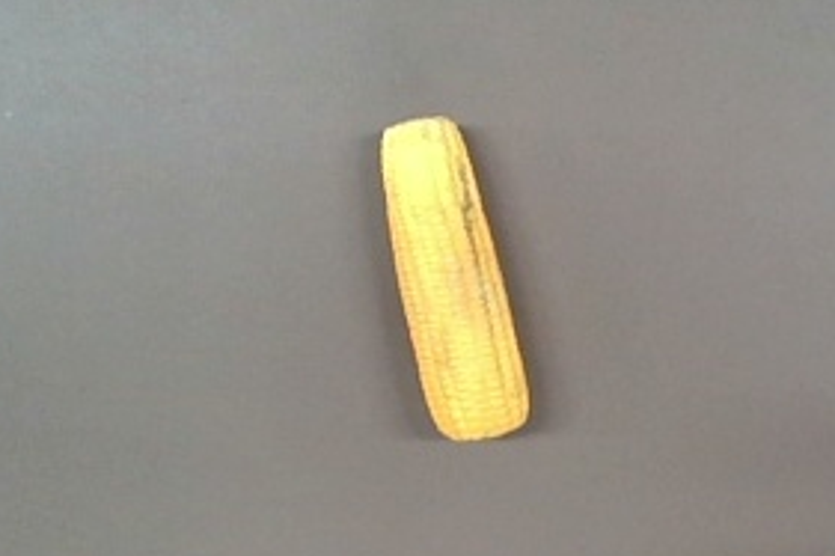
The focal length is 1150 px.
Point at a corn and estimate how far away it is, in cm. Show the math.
Location: (450, 275)
Edge pixels: (413, 120), (487, 439)
Size in pixels = √((487 − 413)² + (439 − 120)²) = 327 px
True size ≈ 15.2 cm
Distance = focal length × true size / size in pixels = 1150 × 15.2 / 327 = 53.5 cm
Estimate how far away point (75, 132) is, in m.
0.55
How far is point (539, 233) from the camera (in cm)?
57.2
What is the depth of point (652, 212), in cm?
57.3
